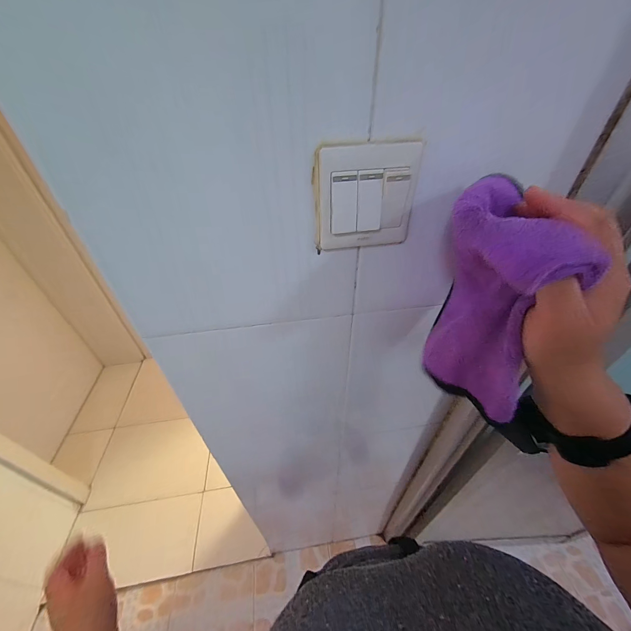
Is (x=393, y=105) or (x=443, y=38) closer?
(x=443, y=38)

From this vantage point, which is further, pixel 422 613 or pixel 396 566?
pixel 396 566

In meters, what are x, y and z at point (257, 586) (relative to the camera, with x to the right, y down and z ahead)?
(-0.213, 0.988, 0.989)

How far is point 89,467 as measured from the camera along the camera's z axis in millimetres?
1247

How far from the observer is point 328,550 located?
1075 millimetres

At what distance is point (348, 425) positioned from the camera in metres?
1.25

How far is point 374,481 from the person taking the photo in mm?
1173

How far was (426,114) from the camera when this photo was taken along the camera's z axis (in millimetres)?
362

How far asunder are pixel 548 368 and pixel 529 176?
0.21 meters

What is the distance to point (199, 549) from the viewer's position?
41.53 inches

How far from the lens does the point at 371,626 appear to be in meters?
0.20

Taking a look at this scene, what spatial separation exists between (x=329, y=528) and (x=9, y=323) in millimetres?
1566

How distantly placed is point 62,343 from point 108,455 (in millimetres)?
599

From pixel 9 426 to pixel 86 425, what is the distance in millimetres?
362

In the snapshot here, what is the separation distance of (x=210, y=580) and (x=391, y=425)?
893mm

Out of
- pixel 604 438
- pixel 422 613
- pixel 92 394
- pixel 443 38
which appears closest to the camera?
pixel 422 613

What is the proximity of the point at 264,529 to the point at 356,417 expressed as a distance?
0.57 metres

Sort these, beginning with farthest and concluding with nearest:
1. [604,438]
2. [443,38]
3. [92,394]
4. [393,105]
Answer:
[92,394] > [393,105] > [443,38] > [604,438]

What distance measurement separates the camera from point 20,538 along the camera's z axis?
35.04 inches

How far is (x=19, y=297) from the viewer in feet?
3.87

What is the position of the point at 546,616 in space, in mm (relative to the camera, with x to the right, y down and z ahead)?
(157, 205, 184)

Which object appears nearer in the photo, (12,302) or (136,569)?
(136,569)

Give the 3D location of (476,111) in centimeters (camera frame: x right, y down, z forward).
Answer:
(19.2, -24.3, 32.2)
